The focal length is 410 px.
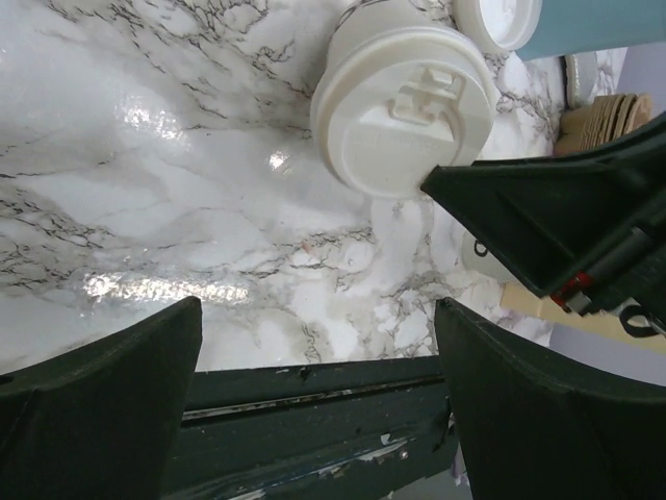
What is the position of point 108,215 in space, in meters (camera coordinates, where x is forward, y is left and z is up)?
(0.204, 0.115, 0.020)

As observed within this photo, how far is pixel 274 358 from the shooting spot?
300mm

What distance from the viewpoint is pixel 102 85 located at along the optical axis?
0.627 feet

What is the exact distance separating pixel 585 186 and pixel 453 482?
52.0 cm

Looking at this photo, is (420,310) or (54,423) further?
(420,310)

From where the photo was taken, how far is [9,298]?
18.3 cm

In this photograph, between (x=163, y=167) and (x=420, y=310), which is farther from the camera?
(x=420, y=310)

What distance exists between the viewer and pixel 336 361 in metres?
0.348

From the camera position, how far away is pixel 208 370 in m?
0.263

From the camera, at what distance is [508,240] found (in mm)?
203

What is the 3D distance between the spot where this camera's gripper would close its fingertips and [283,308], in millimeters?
152

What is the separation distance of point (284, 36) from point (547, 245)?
19.6cm

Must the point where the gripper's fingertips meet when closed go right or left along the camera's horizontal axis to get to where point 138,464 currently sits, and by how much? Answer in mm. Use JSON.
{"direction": "left", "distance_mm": 43}

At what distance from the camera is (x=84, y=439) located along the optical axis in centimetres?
7.9

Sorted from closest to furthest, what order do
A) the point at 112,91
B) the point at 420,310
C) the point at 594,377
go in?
the point at 594,377
the point at 112,91
the point at 420,310

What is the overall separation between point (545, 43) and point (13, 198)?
0.485m

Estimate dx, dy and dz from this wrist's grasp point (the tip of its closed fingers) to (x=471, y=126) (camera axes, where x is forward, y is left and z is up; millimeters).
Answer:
(42, -71, 79)

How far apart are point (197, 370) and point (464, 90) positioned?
8.65 inches

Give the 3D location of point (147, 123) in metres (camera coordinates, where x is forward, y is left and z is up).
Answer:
(0.208, 0.097, 0.067)

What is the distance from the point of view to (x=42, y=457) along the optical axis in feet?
0.224

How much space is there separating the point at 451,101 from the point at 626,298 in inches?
4.51

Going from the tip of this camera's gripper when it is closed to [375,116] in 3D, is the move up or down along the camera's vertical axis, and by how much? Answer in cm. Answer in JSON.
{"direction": "up", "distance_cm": 8.1}

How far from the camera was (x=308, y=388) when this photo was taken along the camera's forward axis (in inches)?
13.30

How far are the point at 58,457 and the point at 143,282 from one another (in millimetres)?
163

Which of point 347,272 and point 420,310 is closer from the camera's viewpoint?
point 347,272

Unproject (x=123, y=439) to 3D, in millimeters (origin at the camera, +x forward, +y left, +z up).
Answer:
(93, 49, -43)

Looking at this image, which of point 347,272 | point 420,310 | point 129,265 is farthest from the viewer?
point 420,310
